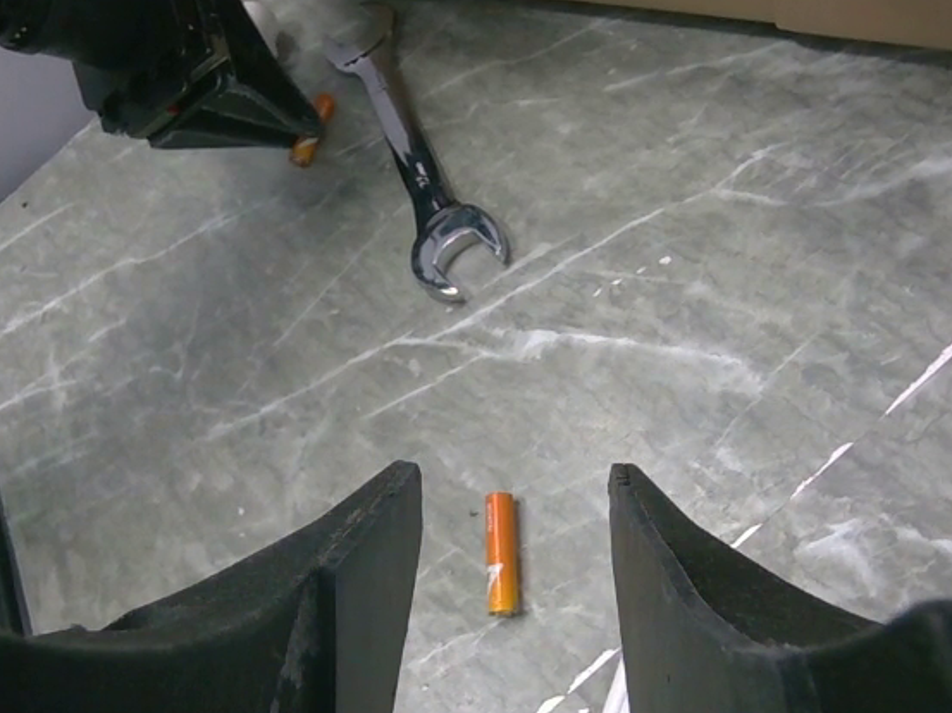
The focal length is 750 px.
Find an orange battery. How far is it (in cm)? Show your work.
Position in the image: (503, 584)
Edges: (500, 493), (504, 615)
Size in the image = sqrt((504 - 500)**2 + (615 - 493)**2) = 122 px
Actual size ~ 4.3 cm
Distance from the camera = focal length * actual size / size in the image = 750 * 4.3 / 122 = 26.4 cm
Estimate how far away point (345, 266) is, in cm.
36.1
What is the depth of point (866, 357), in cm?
25.1
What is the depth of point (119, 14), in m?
0.300
